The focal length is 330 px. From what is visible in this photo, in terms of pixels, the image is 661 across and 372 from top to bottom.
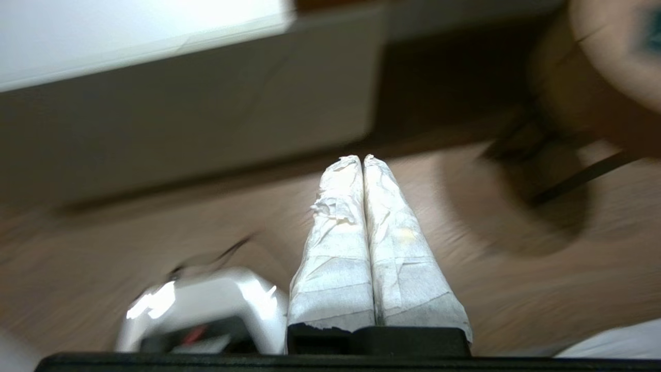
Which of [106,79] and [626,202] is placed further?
[626,202]

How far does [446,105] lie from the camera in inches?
45.65

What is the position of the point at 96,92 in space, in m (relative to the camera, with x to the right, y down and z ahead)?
(-0.416, -0.167, 0.582)

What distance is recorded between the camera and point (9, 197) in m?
0.902

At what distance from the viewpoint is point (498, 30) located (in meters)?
1.252

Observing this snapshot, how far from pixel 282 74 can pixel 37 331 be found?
109.2cm

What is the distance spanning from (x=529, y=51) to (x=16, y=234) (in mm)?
1906

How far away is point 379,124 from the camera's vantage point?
1153mm

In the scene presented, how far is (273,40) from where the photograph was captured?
1.846 feet

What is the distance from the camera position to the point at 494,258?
100.3cm

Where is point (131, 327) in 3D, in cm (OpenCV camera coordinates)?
(-45.4, 31.9, 74.5)

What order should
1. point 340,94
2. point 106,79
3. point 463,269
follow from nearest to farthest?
point 106,79
point 340,94
point 463,269

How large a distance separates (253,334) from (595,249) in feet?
3.381

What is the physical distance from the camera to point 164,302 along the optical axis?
760mm

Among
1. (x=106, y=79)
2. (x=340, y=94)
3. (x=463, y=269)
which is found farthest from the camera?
(x=463, y=269)

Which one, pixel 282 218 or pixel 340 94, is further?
pixel 282 218

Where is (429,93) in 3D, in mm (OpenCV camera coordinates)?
(349, -333, 1179)

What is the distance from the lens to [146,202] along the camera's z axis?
111.0 centimetres

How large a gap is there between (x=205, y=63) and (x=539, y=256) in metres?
1.048

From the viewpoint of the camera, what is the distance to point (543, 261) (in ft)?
3.270

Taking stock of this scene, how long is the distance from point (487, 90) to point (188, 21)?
101.5cm

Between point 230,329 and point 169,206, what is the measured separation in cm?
54.3
